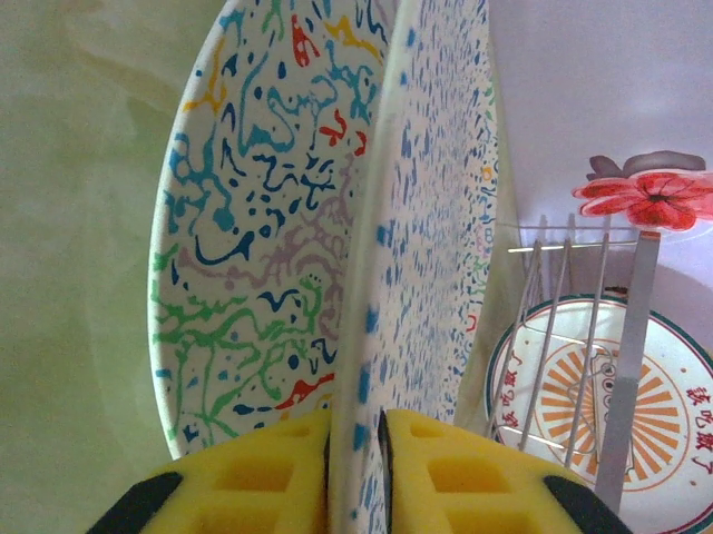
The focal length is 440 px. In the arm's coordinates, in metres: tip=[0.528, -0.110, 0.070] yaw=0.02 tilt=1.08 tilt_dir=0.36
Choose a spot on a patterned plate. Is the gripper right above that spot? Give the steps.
Patterned plate: pixel (271, 144)
Spot straight below the gripper: (223, 360)
Error right in the picture: about 0.021 m
Error up in the picture: about 0.057 m
Picture right, in the arm's axes = (cos(yaw), sin(yaw)) = (cos(0.02), sin(0.02)) = (1.000, 0.020)
Picture up, in the arm's axes = (-sin(yaw), cos(yaw)) = (-0.020, 1.000)
Move = error right * picture right + error up * picture up = 0.021 * (1.000, 0.020) + 0.057 * (-0.020, 1.000) = (0.020, 0.057) m
New position = tip + move = (0.528, -0.110) + (0.020, 0.057) = (0.548, -0.053) m
Distance to move = sqrt(0.020^2 + 0.057^2) = 0.060 m
Lined up (within 0.02 m)? 0.060 >= 0.02, so no
